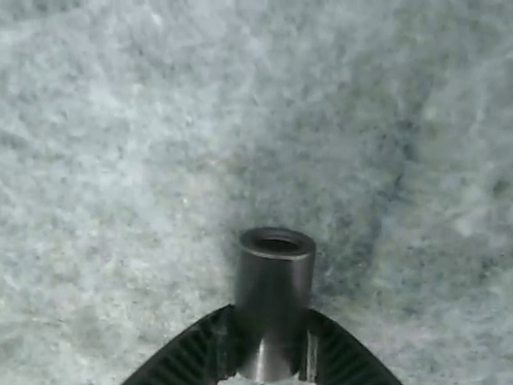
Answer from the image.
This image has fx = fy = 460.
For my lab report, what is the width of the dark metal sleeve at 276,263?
1.8 centimeters
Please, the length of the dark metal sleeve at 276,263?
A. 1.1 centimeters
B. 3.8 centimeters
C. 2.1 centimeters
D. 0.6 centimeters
B
